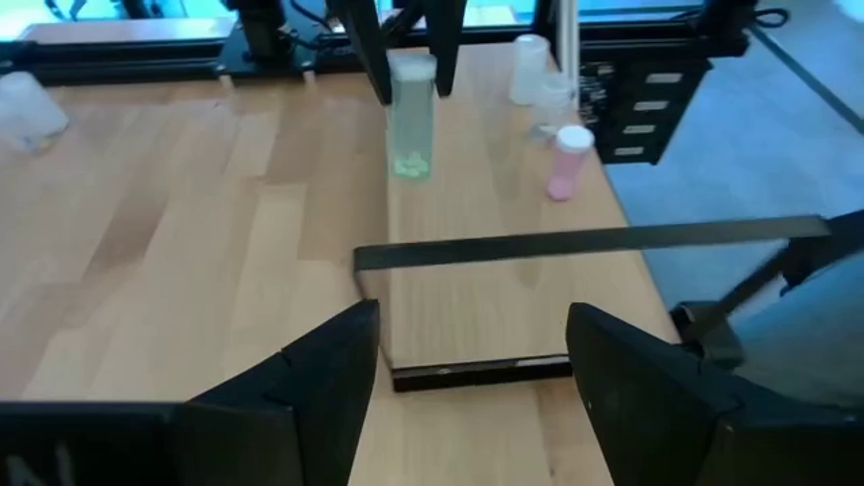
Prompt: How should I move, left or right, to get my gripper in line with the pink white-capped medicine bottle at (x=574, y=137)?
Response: Right.

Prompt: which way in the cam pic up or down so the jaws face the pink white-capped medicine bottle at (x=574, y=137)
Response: Up.

